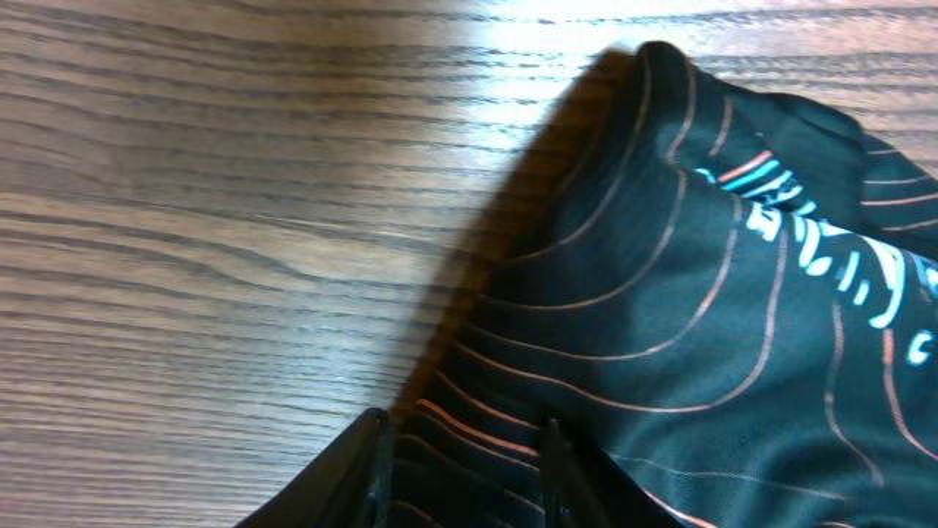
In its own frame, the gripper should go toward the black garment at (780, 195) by 7 cm right and 4 cm up.
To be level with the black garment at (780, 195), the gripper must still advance 3 cm.
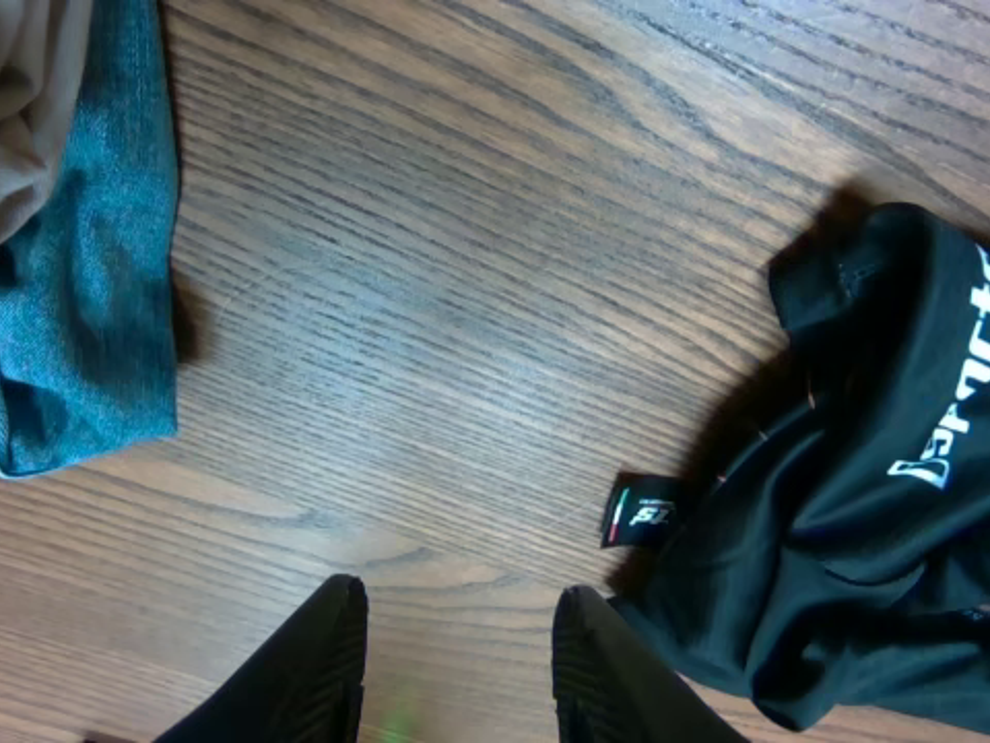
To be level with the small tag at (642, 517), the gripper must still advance 9 cm.
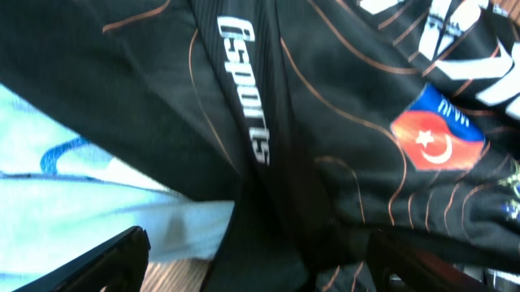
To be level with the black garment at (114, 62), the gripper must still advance 6 cm.
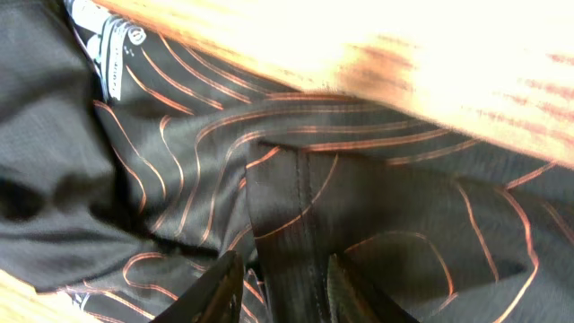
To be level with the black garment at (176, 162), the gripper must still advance 5 cm.
